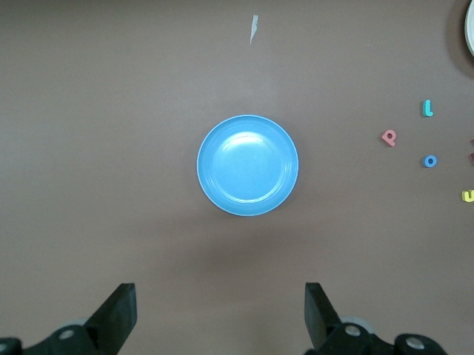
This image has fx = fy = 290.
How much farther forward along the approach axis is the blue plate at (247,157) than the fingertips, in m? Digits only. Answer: 0.417
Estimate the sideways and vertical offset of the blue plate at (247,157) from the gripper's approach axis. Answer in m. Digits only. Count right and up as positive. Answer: (0.026, 0.073)
